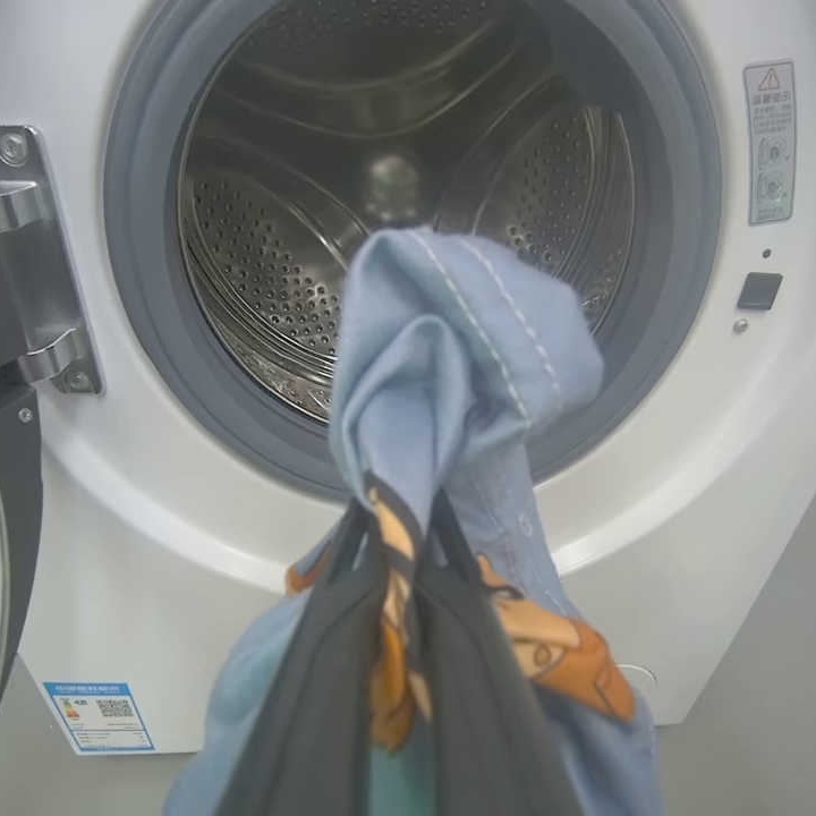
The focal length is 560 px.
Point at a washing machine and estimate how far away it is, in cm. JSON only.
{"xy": [110, 171], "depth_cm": 26.0}
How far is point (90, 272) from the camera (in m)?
0.28
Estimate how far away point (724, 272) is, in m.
0.32
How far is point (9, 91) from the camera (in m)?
0.24
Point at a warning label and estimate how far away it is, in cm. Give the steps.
Position in the image: (764, 77)
Edge pixels: (769, 64), (774, 221)
Span in pixels = sqrt((774 - 769)^2 + (221 - 64)^2) = 157 px
Real span: about 8.0 cm
Depth = focal length * real span / span in pixels = 560 * 8.0 / 157 = 28.5 cm
